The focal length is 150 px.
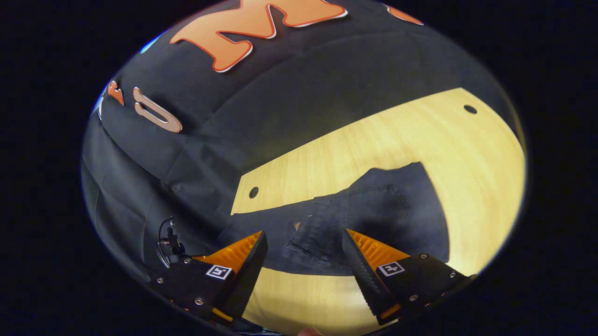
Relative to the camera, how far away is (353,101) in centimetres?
35.4

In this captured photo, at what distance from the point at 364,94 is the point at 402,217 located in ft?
1.155

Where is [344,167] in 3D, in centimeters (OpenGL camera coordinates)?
(11.5, 1.2, -37.5)

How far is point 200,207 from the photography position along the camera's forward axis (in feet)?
2.405

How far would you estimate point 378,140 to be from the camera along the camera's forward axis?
35.6 cm

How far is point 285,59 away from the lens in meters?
0.243

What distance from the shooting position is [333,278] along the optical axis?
21.7 centimetres

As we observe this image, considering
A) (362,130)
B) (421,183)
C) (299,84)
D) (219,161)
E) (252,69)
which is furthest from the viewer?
(219,161)

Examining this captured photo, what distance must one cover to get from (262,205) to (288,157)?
0.215 m

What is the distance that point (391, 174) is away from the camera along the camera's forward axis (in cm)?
23.2

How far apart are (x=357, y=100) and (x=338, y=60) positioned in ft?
0.472

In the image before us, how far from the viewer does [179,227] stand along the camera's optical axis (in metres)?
0.587

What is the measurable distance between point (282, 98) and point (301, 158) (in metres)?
0.231

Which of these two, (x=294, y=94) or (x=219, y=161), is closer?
(x=294, y=94)

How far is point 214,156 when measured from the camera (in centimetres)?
60.1

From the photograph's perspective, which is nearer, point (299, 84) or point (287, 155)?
point (299, 84)

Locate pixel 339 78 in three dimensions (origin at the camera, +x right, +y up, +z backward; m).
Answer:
(0.097, 0.258, -0.291)

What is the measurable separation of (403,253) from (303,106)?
409mm

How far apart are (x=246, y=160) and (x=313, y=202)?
1.297 feet

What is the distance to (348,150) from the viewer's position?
1.312 ft

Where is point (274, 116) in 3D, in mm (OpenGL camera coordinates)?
(-73, 181, -403)

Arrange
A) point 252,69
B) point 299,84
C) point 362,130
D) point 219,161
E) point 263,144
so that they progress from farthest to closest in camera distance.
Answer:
point 219,161
point 263,144
point 362,130
point 299,84
point 252,69
